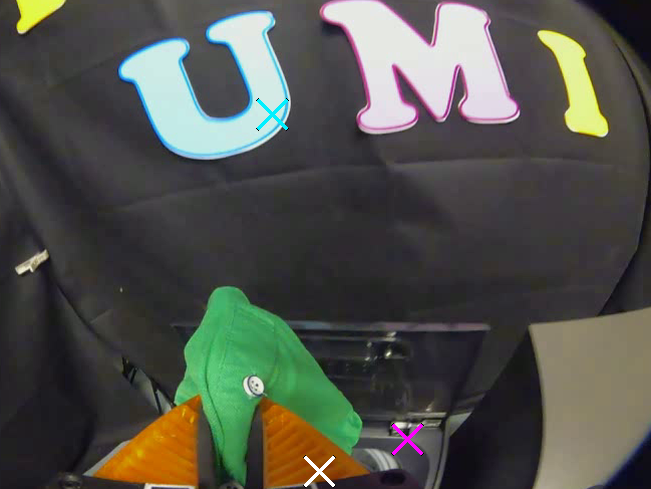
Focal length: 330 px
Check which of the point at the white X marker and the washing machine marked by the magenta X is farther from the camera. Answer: the washing machine marked by the magenta X
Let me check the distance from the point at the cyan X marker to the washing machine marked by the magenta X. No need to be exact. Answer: approximately 650mm
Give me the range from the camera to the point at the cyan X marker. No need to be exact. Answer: approximately 572mm
